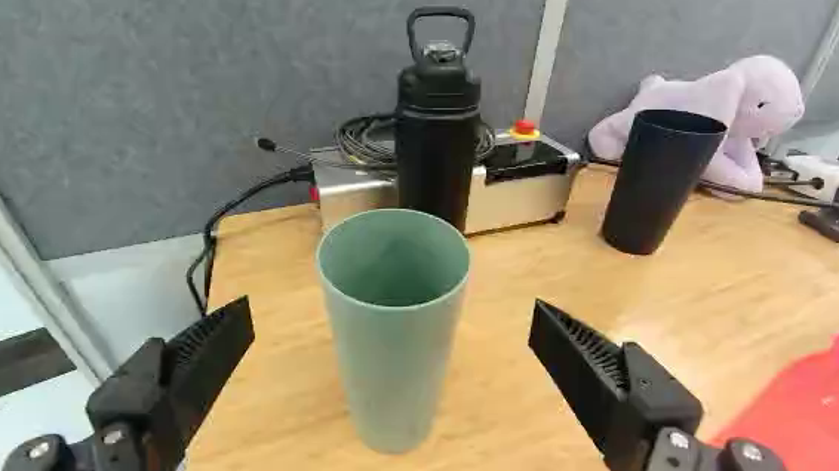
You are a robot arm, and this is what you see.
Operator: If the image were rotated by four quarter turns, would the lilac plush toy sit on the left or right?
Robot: right
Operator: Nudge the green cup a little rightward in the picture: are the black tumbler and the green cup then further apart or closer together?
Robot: closer together
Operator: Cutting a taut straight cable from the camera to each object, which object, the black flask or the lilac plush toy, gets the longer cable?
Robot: the lilac plush toy
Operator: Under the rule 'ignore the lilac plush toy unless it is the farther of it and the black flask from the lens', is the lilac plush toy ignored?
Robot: no
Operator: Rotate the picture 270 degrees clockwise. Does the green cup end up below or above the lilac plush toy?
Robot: below
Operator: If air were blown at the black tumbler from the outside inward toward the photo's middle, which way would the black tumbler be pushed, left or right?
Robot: left
